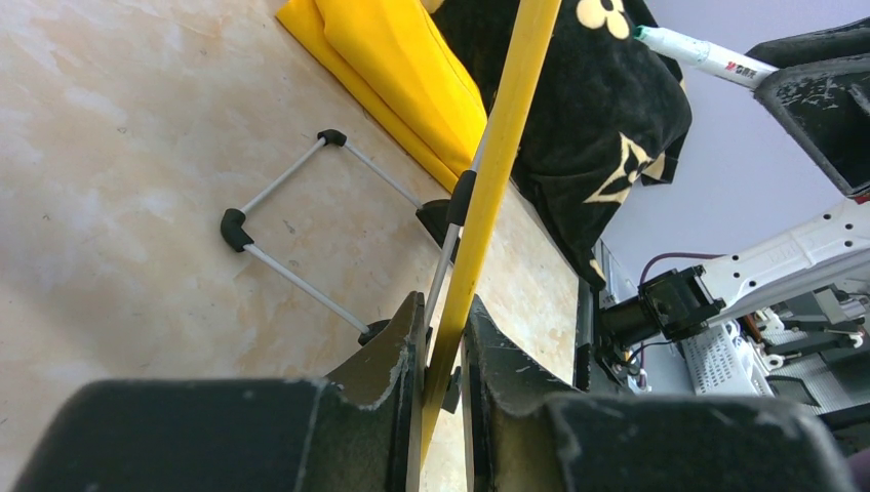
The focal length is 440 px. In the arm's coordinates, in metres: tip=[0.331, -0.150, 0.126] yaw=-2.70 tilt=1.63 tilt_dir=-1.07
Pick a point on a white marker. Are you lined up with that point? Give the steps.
White marker: at (699, 53)
Where the gripper would land if lowered vertically: (268, 411)
Offset right in the picture: about 0.031 m
Offset up in the picture: about 0.076 m
Picture right, in the arm's axes = (cos(yaw), sin(yaw)) = (cos(-2.70), sin(-2.70)) = (-0.904, -0.427)
Picture up, in the arm's axes = (-sin(yaw), cos(yaw)) = (0.427, -0.904)
Move = offset right * picture right + offset up * picture up = 0.031 * (-0.904, -0.427) + 0.076 * (0.427, -0.904) = (0.004, -0.082) m
Target = tip + move = (0.331, -0.150) + (0.004, -0.082) = (0.335, -0.232) m
Length of the move = sqrt(0.004^2 + (-0.082)^2) = 0.082 m
Lined up (within 0.02 m)? 0.082 >= 0.02, so no
